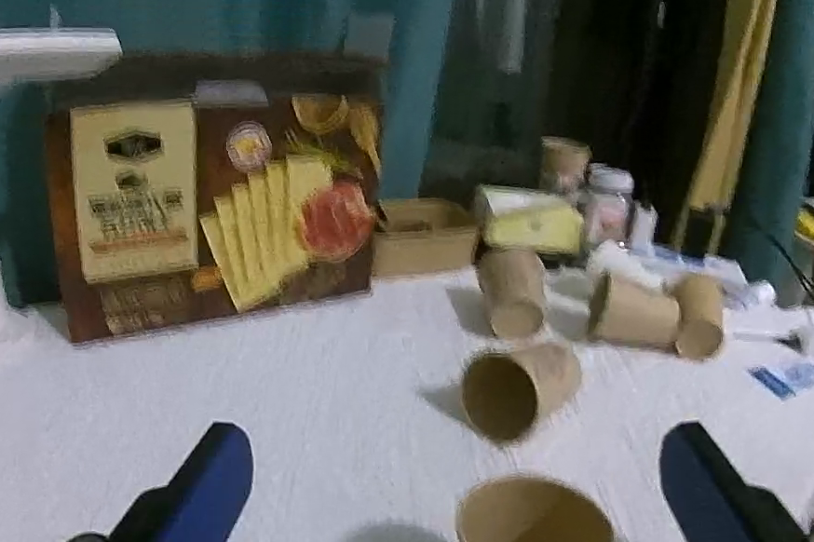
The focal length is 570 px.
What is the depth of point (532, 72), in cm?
147.1
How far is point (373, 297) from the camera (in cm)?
62.7
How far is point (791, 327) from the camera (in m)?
0.626
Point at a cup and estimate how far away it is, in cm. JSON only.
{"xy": [508, 391], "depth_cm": 44.5}
